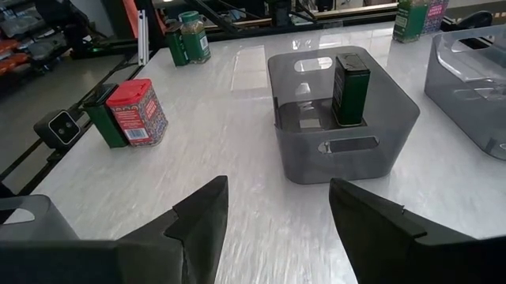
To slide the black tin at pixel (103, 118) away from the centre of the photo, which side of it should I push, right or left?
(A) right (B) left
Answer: (A)
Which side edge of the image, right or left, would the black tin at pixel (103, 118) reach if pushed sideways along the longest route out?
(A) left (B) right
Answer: (B)
